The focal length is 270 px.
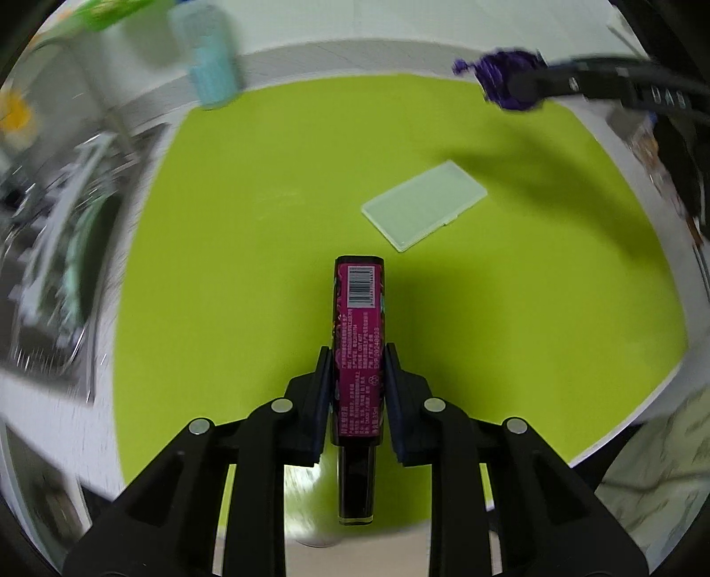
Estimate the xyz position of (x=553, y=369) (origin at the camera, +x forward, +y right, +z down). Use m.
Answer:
(0.160, 0.150, 0.062)

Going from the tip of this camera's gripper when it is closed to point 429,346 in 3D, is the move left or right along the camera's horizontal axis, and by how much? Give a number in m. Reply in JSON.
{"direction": "right", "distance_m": 0.049}

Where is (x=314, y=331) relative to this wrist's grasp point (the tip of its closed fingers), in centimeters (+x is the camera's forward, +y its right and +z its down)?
(4.3, -2.6, -0.6)

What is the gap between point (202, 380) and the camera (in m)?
0.159

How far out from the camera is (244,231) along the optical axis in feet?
0.672

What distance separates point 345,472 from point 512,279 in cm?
17.8

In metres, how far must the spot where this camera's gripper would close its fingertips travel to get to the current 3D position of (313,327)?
0.052

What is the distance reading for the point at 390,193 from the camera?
21.1 centimetres

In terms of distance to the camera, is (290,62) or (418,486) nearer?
(418,486)

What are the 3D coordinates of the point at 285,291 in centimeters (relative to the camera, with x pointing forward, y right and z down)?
(18.5, -4.8, 0.3)

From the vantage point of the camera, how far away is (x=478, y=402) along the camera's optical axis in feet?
0.506

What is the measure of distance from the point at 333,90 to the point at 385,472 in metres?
0.409

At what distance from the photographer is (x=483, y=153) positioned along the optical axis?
245 millimetres

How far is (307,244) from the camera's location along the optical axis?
0.199 metres

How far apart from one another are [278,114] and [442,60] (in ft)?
0.925

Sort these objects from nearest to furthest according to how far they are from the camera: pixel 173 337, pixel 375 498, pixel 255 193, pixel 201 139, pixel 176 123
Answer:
pixel 375 498
pixel 173 337
pixel 255 193
pixel 201 139
pixel 176 123

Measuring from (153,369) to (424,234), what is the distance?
23.3cm

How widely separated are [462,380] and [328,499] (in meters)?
0.115

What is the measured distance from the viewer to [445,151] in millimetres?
244

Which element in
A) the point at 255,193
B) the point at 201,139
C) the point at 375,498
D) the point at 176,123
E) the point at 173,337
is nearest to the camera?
the point at 375,498

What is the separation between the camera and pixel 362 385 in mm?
103

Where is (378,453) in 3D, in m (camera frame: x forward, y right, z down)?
(0.143, 0.015, 0.100)

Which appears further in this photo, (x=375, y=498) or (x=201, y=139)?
(x=201, y=139)

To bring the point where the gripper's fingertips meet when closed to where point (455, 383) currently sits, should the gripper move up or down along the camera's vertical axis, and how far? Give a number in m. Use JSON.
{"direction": "down", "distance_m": 0.027}

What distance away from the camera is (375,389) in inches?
4.06

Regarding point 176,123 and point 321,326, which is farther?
point 176,123

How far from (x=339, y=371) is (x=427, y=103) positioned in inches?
13.30
